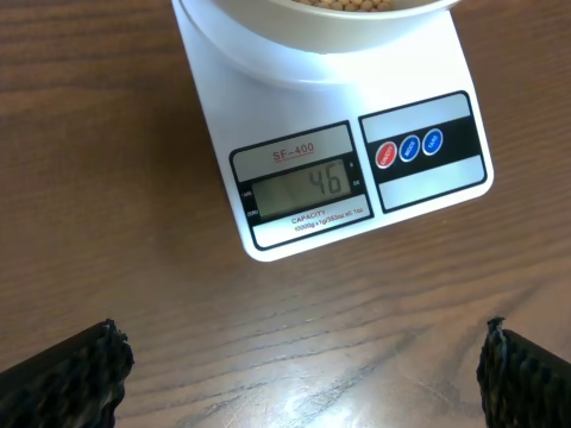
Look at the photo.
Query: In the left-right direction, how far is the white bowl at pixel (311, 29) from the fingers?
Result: Right by 2 mm
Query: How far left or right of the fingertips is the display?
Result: Right by 4 mm
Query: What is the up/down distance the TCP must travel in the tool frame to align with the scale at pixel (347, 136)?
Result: Up by 18 mm
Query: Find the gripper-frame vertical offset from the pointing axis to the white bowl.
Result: Up by 71 mm
